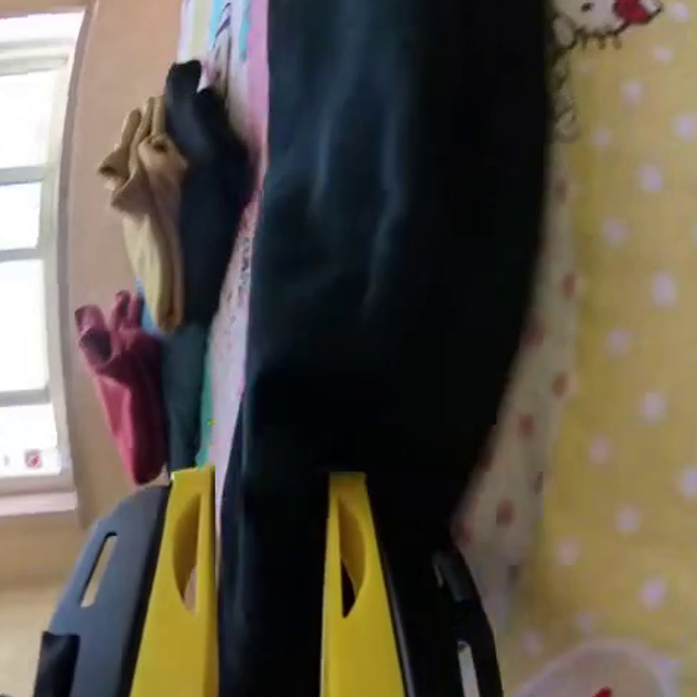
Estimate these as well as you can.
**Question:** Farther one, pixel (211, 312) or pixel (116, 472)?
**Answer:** pixel (116, 472)

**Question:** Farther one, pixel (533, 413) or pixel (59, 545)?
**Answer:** pixel (59, 545)

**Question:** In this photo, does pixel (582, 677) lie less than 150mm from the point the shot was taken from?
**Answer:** Yes

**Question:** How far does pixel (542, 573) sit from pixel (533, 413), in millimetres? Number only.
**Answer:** 50

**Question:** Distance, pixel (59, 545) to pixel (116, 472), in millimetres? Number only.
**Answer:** 355

